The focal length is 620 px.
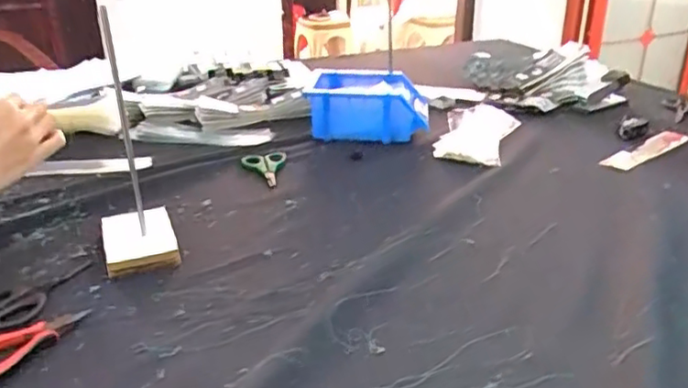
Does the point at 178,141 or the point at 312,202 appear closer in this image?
the point at 312,202

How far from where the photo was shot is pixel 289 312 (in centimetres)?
55.8

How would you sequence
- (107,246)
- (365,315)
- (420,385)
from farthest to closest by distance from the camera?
(107,246) > (365,315) > (420,385)

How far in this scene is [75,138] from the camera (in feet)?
3.05

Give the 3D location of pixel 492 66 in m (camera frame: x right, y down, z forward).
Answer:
(0.282, -0.242, 1.186)

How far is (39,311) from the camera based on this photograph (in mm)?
564

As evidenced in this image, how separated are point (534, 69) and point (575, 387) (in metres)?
0.74

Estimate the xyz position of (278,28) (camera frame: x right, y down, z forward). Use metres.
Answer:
(-0.271, -0.676, 2.538)

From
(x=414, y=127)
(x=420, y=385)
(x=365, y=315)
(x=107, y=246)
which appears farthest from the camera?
(x=414, y=127)

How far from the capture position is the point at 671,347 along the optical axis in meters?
0.51

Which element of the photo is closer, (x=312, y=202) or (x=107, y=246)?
(x=107, y=246)

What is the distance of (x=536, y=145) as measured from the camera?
0.93 meters

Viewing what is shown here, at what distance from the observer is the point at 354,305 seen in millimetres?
556

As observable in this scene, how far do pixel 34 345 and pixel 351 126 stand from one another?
0.52 metres

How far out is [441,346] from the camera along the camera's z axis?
20.50 inches

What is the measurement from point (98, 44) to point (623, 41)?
2.11 meters

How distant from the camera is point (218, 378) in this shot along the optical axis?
0.48 meters

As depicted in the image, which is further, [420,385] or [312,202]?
[312,202]

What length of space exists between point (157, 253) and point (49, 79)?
0.82 metres

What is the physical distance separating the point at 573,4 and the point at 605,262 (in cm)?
211.3

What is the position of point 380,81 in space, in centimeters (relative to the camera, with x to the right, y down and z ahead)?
(5.7, -17.5, 96.8)

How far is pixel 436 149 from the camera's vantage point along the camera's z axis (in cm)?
86.9

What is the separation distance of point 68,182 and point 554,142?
68.8 cm
